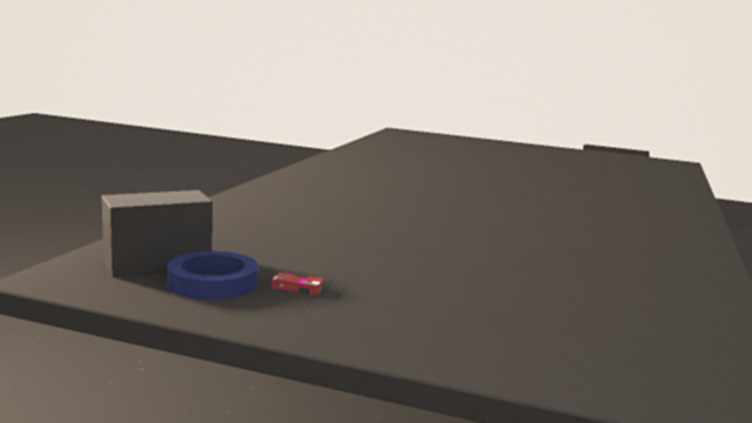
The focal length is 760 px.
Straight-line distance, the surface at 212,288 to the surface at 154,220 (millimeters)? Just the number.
128
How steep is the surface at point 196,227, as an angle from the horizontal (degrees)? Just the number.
90
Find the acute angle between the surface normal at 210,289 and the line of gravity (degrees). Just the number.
90
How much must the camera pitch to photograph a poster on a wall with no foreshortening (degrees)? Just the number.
15
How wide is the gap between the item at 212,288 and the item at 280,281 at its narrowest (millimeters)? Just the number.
19
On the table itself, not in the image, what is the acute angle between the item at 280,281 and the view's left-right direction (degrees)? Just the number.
13
